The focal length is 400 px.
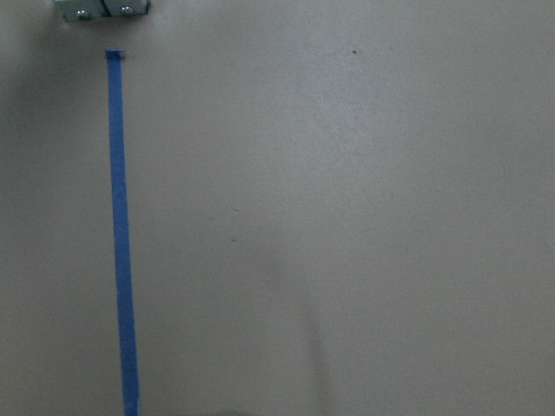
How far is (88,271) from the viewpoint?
0.263 m

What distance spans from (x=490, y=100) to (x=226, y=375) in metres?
0.281

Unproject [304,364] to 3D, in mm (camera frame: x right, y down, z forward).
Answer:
(17, 101, 256)

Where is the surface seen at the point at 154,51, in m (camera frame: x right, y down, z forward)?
(-0.096, -0.120, 0.310)

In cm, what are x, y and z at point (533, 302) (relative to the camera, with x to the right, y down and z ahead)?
(17.5, 6.6, 27.4)

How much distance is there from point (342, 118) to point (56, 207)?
8.40 inches

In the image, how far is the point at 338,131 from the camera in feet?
0.985

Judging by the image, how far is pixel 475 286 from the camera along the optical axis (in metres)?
0.274

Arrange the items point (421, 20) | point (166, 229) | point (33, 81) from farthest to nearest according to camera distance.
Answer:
point (421, 20)
point (33, 81)
point (166, 229)

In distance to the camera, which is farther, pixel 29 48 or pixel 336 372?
pixel 29 48

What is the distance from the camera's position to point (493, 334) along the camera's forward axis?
267 mm

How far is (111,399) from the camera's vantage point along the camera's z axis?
0.244 metres

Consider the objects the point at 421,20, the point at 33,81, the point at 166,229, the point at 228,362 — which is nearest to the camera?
the point at 228,362

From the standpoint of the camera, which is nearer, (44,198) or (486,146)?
(44,198)

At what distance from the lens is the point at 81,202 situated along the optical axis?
276 mm

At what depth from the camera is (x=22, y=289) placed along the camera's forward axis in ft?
0.847

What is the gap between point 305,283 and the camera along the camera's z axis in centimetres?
26.9

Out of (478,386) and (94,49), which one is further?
(94,49)

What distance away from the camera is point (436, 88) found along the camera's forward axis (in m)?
0.314

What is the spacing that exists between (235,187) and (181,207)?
0.130ft

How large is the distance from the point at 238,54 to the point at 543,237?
0.263 m

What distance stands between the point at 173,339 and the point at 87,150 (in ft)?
0.480

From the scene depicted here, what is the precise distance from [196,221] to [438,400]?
0.642 feet
